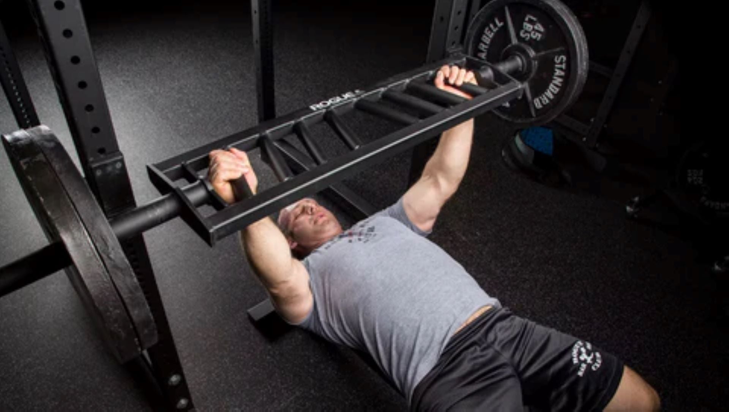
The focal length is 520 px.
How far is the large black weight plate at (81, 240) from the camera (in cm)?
79.2
